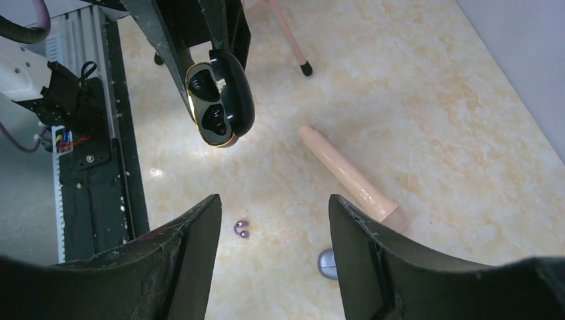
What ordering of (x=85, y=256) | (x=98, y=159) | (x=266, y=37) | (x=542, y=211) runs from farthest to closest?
(x=266, y=37) → (x=98, y=159) → (x=85, y=256) → (x=542, y=211)

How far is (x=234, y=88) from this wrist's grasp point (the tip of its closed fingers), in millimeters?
67

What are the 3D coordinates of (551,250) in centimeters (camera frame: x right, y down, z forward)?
(41.2, 13.5, 43.7)

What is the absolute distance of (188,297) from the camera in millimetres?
93

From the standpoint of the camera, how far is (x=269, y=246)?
1.571ft

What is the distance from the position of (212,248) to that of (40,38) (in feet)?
1.563

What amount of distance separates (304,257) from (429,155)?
0.276 metres

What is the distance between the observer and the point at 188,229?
0.096 meters

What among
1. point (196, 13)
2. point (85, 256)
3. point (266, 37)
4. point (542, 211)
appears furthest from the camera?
point (266, 37)

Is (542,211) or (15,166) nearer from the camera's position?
(542,211)

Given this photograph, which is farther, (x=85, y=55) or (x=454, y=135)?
(x=85, y=55)

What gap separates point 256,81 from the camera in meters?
0.574

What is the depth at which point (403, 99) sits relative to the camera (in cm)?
53.3

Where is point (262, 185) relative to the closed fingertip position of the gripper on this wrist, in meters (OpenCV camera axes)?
(-0.031, 0.021, 0.361)

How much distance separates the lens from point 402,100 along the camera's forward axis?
533 millimetres

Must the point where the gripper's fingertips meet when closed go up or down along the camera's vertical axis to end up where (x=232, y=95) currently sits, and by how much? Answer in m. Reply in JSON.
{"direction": "up", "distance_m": 0.057}

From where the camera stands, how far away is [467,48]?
0.552 metres

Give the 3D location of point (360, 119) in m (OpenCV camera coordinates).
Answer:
(0.144, -0.079, 0.530)

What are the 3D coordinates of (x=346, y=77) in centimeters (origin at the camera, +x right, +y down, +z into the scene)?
(12.3, -16.3, 55.8)

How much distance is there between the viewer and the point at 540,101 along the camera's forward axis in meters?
0.481

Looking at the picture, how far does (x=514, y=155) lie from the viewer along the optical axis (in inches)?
19.06

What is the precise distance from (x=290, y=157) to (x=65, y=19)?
0.633 metres

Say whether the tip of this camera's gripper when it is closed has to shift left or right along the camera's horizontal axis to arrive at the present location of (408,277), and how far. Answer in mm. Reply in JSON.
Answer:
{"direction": "right", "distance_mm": 30}

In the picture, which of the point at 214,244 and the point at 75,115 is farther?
the point at 75,115

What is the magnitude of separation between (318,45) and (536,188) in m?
0.458

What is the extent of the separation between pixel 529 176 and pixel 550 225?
0.080 meters

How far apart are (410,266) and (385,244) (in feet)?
0.071
